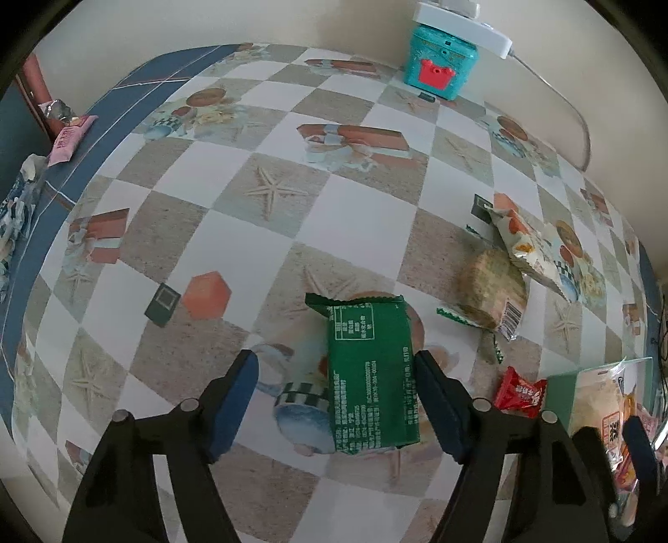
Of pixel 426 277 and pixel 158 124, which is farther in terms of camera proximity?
pixel 158 124

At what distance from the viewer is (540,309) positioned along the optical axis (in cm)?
15.4

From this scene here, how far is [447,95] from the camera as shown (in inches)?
9.03

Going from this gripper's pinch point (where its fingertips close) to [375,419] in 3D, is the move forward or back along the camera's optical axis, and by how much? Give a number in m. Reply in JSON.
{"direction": "back", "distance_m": 0.031}

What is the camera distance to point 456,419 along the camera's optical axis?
6.8 centimetres

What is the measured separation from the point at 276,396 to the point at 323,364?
3.1 centimetres

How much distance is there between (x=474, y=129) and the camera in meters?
0.22

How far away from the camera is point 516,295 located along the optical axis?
0.440 ft

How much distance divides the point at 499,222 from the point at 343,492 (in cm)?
20.4

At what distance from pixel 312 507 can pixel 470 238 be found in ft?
0.67

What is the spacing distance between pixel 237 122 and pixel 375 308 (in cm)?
20.5

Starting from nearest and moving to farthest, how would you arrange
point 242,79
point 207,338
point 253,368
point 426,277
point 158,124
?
1. point 253,368
2. point 207,338
3. point 426,277
4. point 158,124
5. point 242,79

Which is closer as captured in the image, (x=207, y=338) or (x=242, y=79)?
(x=207, y=338)

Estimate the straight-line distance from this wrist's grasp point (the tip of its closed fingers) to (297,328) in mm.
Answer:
23

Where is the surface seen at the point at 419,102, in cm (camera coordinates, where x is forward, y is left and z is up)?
(22.2, -9.7, 20.7)

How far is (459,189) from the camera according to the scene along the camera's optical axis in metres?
0.18

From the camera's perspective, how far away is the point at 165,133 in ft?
0.60

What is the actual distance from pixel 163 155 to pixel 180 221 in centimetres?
8.9

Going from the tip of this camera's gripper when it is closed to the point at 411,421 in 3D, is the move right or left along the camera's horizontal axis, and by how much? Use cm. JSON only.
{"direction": "right", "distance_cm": 3.5}

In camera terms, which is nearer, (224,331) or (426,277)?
(224,331)

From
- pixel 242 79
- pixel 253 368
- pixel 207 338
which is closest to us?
pixel 253 368

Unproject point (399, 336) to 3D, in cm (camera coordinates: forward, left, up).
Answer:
(11.3, -3.1, -2.2)

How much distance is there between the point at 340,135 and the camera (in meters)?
0.19

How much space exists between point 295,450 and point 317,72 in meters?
0.37

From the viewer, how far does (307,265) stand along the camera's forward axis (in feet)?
0.49

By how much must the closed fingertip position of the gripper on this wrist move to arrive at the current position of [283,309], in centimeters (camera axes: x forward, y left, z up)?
(0.9, 2.7, 2.2)

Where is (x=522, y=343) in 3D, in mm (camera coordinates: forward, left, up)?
(145, -136, -41)
